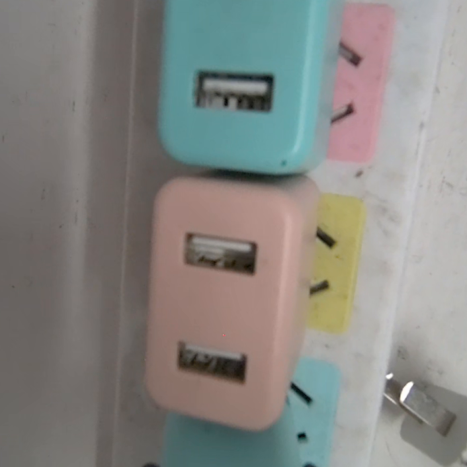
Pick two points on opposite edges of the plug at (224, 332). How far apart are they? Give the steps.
Physical size: about 4.0 cm
Edge pixels: (216, 421), (238, 177)
Apparent size = sqrt((238 - 216)^2 + (421 - 177)^2) = 245 px
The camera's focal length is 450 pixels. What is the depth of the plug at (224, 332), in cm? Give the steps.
Depth = focal length * physical size / apparent size = 450 * 4.0 / 245 = 7.3 cm
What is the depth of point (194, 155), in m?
0.073
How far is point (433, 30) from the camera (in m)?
0.103
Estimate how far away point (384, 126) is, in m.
0.109
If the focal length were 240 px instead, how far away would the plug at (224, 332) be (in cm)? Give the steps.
Depth = focal length * physical size / apparent size = 240 * 4.0 / 245 = 3.9 cm
